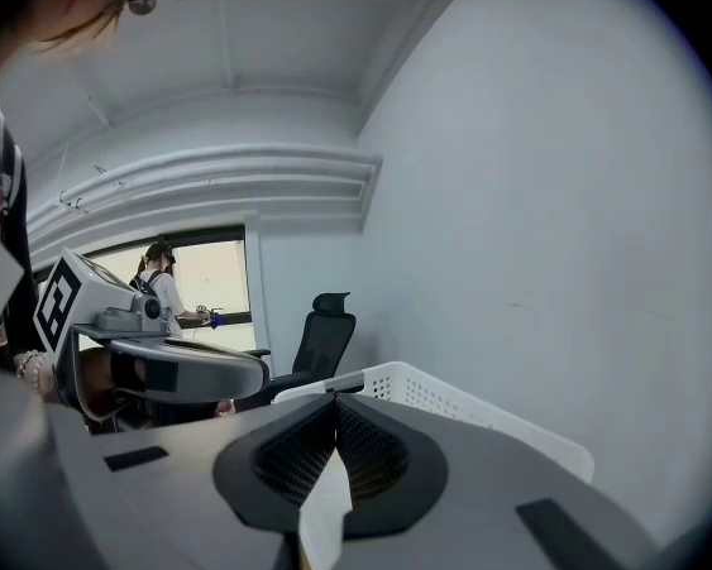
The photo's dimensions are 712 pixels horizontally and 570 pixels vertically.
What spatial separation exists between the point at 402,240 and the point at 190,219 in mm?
1761

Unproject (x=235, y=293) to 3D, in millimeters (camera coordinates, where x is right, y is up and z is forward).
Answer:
(-1161, -74, 1650)

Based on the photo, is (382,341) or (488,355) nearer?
(488,355)

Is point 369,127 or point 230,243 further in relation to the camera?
point 230,243

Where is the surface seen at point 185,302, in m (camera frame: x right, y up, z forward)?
(-1.668, -0.150, 1.464)

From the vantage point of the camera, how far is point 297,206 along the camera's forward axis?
62.78 inches

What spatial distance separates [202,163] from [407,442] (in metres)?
1.687

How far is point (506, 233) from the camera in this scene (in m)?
0.609

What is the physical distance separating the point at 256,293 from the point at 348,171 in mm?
1242

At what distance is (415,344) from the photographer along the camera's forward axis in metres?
1.150

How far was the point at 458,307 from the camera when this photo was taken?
84.9 cm

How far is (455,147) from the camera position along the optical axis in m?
0.739

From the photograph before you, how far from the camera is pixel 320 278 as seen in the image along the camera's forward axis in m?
1.649

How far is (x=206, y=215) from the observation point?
1.345 m

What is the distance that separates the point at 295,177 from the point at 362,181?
56.2 cm

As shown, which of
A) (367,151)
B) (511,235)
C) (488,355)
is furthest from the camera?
(367,151)

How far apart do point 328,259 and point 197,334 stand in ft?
4.907

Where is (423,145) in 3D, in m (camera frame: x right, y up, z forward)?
(0.377, 0.766, 0.922)

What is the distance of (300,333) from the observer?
1584 mm

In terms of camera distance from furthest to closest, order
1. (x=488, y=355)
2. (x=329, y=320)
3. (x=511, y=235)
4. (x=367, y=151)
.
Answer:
(x=367, y=151), (x=329, y=320), (x=488, y=355), (x=511, y=235)

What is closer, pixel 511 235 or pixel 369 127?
pixel 511 235

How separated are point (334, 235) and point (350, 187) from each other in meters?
0.481

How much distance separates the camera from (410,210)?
1.112 m
